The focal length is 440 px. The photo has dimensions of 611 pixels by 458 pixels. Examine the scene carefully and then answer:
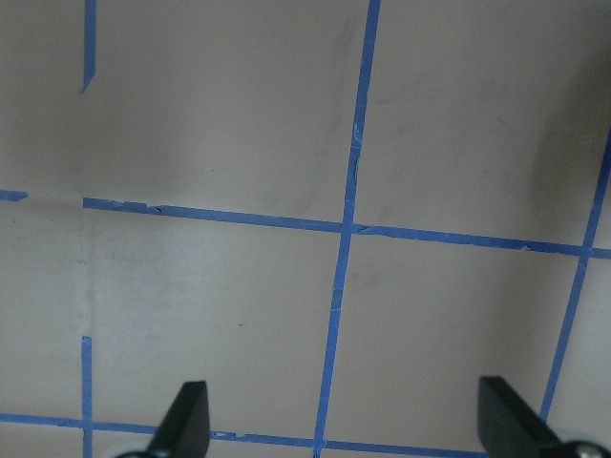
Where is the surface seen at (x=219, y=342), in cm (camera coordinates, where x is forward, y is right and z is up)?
(44.9, -8.9, -11.4)

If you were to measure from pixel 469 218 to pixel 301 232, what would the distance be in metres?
0.161

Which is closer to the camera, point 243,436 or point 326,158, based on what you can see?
point 326,158

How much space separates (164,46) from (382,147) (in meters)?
0.212

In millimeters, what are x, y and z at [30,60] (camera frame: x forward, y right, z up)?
(388, -244, 148)

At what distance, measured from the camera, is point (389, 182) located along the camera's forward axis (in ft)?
1.365

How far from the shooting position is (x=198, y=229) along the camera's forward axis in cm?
42.3

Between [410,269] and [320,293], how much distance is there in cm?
9.1

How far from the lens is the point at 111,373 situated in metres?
0.455

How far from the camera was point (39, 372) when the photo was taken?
0.454m

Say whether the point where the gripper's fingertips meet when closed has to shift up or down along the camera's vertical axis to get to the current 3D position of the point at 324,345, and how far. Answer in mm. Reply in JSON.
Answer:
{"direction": "down", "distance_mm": 61}

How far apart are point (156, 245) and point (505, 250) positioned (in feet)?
1.110

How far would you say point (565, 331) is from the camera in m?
0.453

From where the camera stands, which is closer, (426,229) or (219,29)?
(219,29)

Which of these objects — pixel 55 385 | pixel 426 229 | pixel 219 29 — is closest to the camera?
pixel 219 29

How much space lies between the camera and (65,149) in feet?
1.329

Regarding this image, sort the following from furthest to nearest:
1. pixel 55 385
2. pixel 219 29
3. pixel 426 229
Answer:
pixel 55 385 → pixel 426 229 → pixel 219 29

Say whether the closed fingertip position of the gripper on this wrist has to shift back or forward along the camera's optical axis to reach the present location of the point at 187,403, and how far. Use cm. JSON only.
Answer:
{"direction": "back", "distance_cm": 3.1}

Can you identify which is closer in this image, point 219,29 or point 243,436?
point 219,29

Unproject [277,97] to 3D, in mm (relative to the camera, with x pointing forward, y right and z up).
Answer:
(398, -27, 118)

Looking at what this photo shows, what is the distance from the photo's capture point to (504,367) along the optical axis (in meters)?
0.461

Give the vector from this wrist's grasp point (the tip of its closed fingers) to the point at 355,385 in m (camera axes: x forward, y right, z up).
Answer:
(0.302, 0.038, -0.105)

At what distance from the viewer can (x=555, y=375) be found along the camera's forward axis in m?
0.464

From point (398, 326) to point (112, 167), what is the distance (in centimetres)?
31.6

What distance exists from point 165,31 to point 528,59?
0.320 m

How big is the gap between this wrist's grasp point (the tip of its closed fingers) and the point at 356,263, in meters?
0.276

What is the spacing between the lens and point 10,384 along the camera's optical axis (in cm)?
45.6
